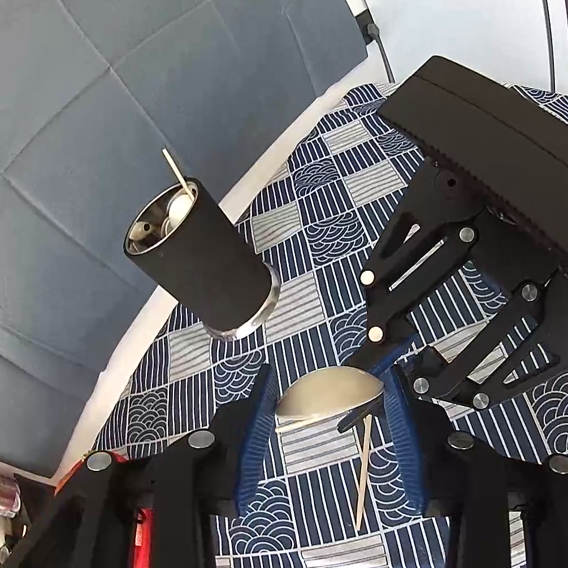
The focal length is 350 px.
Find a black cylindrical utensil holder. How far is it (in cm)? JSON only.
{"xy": [199, 260], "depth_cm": 31.8}
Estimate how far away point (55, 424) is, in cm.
39.0
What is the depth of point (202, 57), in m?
0.441
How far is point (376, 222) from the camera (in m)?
0.424
